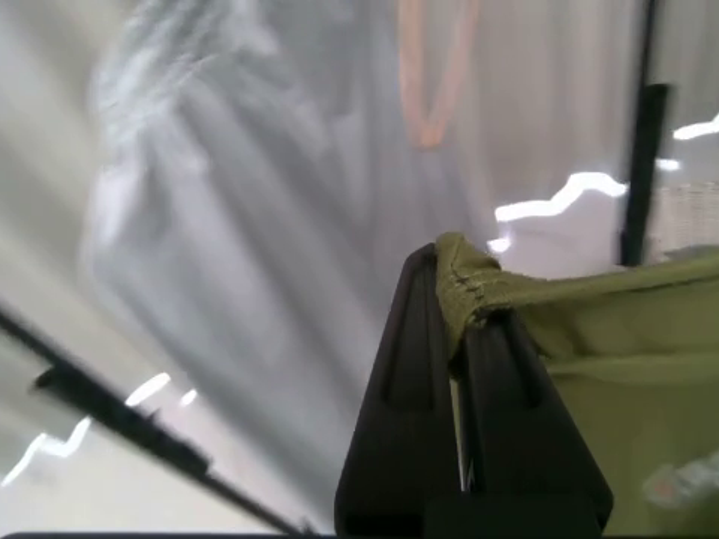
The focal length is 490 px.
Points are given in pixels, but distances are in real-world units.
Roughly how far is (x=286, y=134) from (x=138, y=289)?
162 mm

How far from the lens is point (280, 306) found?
1.314 feet

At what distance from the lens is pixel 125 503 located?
124.2 centimetres

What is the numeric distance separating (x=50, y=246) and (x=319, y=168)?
0.911 meters

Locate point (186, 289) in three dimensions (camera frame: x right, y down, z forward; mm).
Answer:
(-120, 14, 350)

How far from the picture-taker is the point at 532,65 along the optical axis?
3.758ft

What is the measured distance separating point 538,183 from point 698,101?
21.95 inches

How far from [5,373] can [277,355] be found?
1188mm

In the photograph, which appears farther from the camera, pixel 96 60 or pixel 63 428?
pixel 63 428

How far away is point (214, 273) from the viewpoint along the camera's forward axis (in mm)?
360

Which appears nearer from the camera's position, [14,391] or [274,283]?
[274,283]

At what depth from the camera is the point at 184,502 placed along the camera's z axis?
119.3cm

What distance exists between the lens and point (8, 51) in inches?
34.15

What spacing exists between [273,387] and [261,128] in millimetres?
210

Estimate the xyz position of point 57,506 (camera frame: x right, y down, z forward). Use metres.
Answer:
(-0.771, 0.611, 1.300)

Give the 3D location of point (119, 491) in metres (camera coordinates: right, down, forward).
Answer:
(-0.605, 0.564, 1.270)

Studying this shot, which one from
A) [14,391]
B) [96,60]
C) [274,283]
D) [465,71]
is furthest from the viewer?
[14,391]

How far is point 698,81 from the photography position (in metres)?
1.319

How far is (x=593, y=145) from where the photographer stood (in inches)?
54.23

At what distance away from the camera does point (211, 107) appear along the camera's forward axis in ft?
1.091

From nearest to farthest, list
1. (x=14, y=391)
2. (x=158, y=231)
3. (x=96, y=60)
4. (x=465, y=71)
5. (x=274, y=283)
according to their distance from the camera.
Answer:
1. (x=158, y=231)
2. (x=274, y=283)
3. (x=96, y=60)
4. (x=465, y=71)
5. (x=14, y=391)

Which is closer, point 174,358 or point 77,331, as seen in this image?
point 174,358

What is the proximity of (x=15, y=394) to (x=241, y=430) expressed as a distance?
120.0 cm
